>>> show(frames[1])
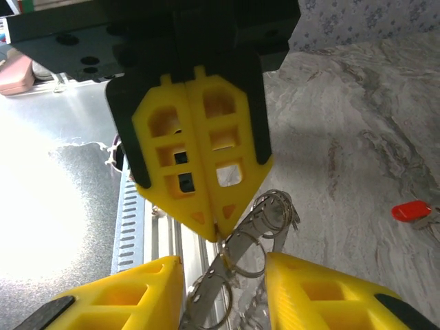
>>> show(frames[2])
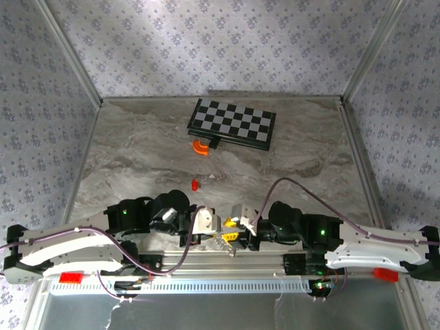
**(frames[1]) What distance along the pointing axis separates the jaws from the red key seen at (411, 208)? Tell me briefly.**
Estimated 21.0 cm.

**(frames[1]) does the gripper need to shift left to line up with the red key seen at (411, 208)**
No.

